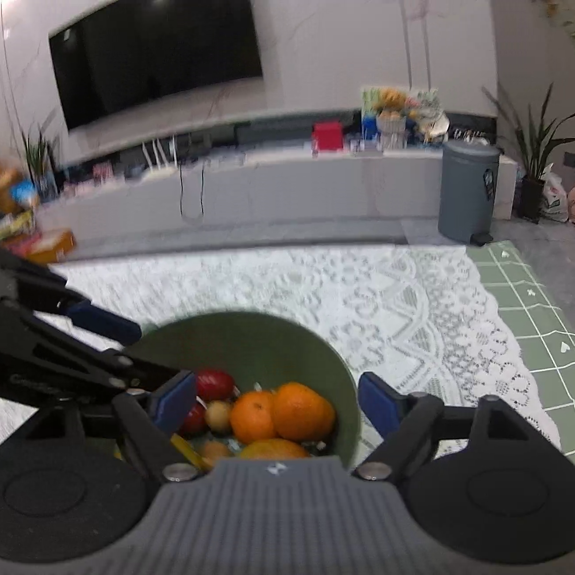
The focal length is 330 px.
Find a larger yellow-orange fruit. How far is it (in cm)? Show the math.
Pixel: (304, 416)
Opposite edges: (273, 412), (335, 412)
Size in pixels = 335 - 273 = 62 px
True size ≈ 4.0 cm
Depth = focal length * true size / size in pixels = 330 * 4.0 / 62 = 21.3 cm
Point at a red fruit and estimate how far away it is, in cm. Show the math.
Pixel: (215, 384)
Opposite edges: (215, 370), (215, 400)
Size in pixels = 400 - 370 = 30 px
True size ≈ 2.5 cm
Depth = focal length * true size / size in pixels = 330 * 2.5 / 30 = 27.5 cm
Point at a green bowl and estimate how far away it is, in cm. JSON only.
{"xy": [264, 350], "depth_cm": 26.5}
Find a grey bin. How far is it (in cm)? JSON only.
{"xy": [471, 166], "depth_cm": 103.7}
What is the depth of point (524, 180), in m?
1.25
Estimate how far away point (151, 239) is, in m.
1.67
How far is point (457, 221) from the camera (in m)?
1.22
